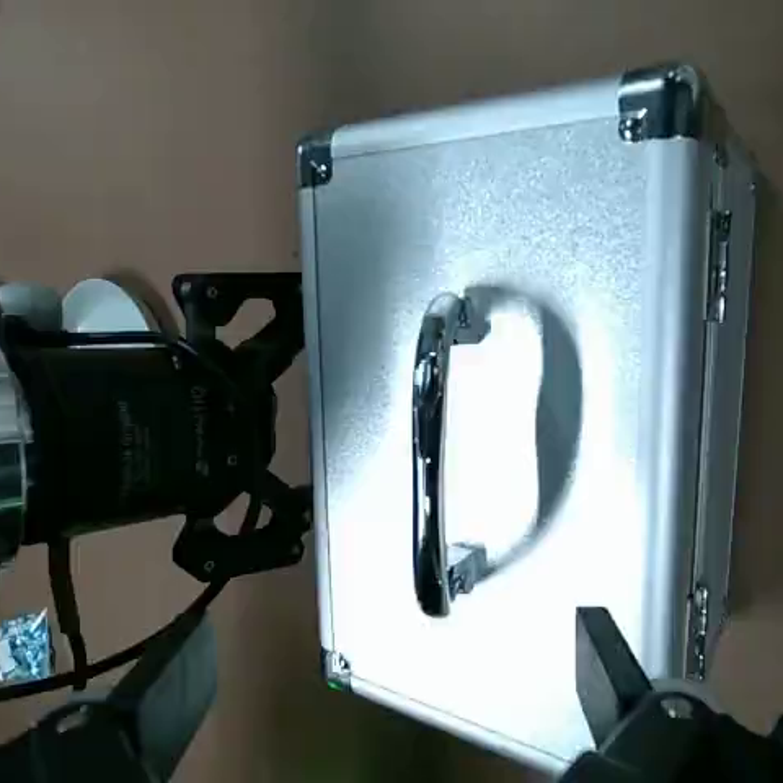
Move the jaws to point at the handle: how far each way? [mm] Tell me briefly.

About 15 mm to the right and 73 mm up.

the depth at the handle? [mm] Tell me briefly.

Around 206 mm.

